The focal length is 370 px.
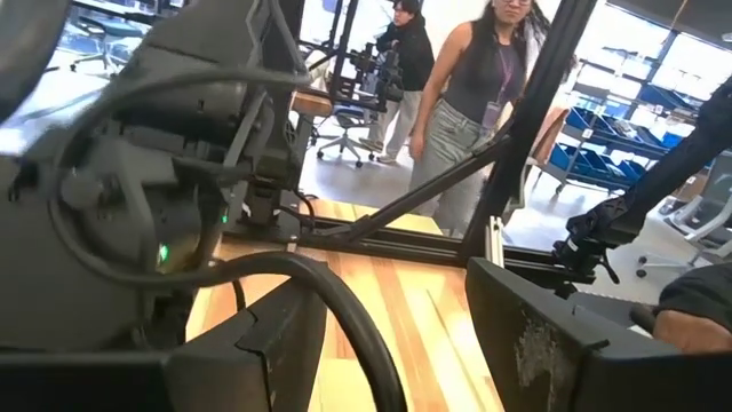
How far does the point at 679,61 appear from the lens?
376.4 cm

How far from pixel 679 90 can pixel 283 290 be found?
5171mm

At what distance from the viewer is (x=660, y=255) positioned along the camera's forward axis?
3.345 m

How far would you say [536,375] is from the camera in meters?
0.072

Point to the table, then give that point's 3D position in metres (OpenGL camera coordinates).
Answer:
[389, 315], at (0.028, -0.139, -0.486)

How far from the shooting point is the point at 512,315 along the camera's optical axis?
7.9cm

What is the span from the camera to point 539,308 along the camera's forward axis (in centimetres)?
7.3

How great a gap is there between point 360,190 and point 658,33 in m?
3.446

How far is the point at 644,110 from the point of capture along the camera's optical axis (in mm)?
3900

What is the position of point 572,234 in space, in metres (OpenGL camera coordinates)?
(0.397, -0.048, -0.716)

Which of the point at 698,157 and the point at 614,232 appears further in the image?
the point at 614,232

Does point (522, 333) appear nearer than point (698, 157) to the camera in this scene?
Yes

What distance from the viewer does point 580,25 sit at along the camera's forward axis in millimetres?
488

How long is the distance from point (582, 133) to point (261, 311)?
4614 millimetres

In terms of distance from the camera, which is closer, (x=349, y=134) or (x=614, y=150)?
(x=349, y=134)

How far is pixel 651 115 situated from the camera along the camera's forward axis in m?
3.913

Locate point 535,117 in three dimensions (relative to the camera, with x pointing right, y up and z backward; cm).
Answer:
(24.3, 13.4, -53.5)

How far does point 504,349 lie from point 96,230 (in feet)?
0.440
